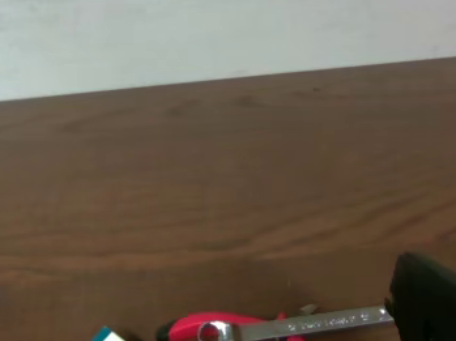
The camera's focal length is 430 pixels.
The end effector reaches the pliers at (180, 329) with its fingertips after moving zero inches left, six inches down and five inches forward.
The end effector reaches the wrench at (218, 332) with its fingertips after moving one inch right, six inches down and five inches forward.
